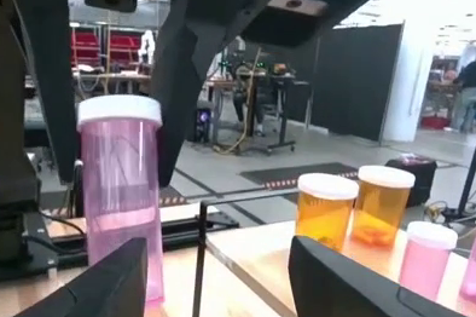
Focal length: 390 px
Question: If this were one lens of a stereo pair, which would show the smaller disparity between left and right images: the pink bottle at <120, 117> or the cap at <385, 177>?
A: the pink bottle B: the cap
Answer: B

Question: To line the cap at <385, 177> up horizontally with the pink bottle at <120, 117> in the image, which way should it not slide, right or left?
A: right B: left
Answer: A

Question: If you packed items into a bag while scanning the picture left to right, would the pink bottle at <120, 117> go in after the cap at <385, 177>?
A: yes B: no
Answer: B

